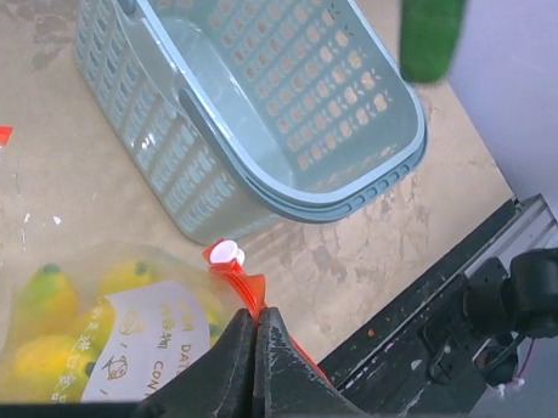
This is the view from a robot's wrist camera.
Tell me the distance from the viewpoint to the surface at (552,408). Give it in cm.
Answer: 60.0 cm
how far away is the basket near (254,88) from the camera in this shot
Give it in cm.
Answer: 51.5 cm
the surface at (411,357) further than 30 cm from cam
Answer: Yes
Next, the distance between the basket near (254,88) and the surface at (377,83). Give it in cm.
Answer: 15.1 cm
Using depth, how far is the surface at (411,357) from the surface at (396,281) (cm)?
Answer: 8.9 cm
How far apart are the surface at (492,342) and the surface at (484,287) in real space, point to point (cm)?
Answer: 7.6 cm
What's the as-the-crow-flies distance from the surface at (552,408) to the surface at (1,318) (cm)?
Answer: 64.8 cm
